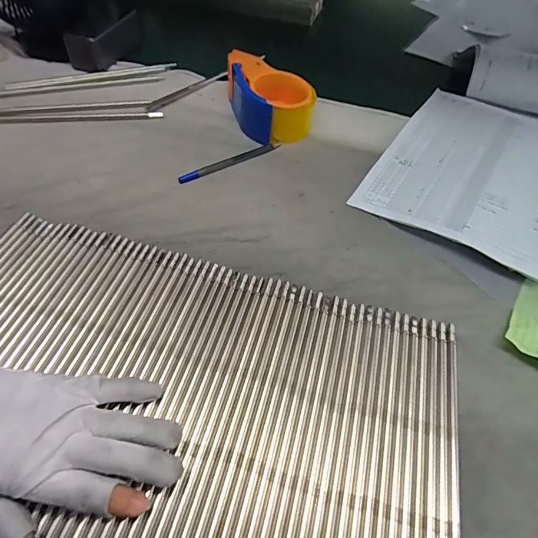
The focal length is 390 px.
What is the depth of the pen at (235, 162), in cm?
47.3
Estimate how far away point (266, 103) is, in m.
0.489
